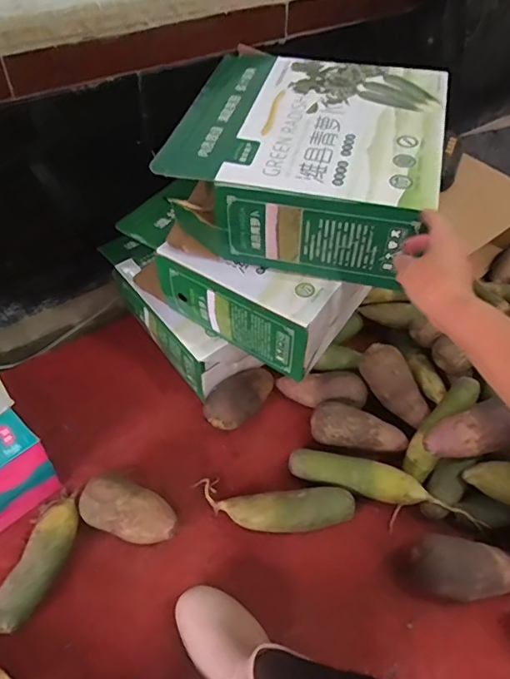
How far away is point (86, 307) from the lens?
1014 mm

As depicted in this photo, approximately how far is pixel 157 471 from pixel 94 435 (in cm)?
14.1

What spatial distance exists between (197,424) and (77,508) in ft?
0.759

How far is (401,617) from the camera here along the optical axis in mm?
698

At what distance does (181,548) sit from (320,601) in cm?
21.3

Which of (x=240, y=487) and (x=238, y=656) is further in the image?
(x=240, y=487)

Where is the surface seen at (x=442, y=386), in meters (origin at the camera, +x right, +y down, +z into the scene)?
(0.327, 0.082, 0.875)

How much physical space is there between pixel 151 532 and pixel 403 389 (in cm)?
46.7

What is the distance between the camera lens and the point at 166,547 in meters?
0.743

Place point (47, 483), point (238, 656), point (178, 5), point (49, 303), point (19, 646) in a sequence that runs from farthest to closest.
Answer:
1. point (49, 303)
2. point (178, 5)
3. point (47, 483)
4. point (19, 646)
5. point (238, 656)

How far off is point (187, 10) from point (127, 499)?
2.516 ft

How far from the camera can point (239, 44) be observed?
2.835 ft

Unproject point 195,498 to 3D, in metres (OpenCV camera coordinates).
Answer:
(-0.093, 0.249, 0.783)

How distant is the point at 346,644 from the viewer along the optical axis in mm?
686

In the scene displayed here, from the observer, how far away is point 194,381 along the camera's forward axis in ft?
2.923

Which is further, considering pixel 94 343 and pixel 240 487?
pixel 94 343

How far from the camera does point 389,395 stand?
2.812ft

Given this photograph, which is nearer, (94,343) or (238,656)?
(238,656)

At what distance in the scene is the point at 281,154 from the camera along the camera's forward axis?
0.660m

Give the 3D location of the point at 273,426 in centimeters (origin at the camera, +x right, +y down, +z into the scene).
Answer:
(3.3, 15.4, 88.6)

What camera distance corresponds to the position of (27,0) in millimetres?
718

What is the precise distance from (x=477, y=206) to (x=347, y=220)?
2.463ft

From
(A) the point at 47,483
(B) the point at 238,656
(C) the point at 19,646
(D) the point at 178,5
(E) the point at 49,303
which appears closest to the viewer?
(B) the point at 238,656
